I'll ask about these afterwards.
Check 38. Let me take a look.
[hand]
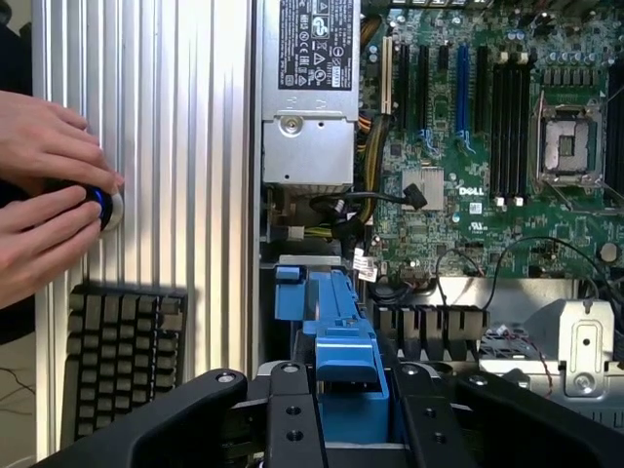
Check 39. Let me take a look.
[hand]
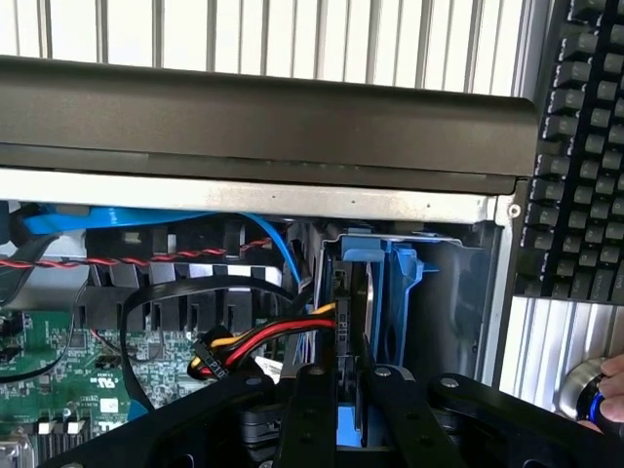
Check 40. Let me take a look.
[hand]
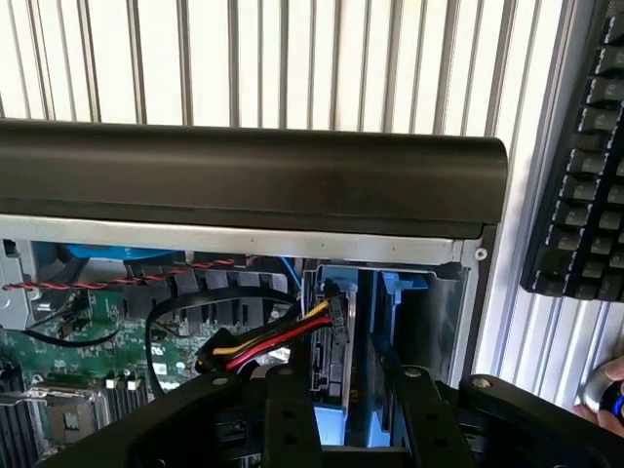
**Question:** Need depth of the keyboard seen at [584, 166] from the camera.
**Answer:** Around 261mm

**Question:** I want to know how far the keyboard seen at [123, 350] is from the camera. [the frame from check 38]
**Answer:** Around 406mm

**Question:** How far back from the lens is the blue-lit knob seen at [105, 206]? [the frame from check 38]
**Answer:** Around 406mm

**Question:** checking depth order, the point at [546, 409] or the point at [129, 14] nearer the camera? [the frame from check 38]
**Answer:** The point at [546, 409]

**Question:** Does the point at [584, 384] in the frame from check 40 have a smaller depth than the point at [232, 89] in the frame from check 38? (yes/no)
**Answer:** Yes

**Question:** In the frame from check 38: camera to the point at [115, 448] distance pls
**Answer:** Around 77mm

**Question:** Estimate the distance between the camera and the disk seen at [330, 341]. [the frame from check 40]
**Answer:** Around 184mm

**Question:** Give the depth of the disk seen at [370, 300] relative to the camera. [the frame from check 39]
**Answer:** Around 167mm

